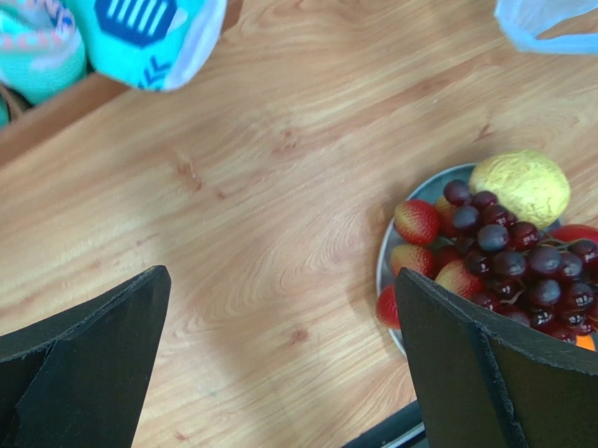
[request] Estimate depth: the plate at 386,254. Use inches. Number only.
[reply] 14.3
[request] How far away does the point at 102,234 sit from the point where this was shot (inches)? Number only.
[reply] 12.4
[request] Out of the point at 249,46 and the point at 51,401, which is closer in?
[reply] point at 51,401
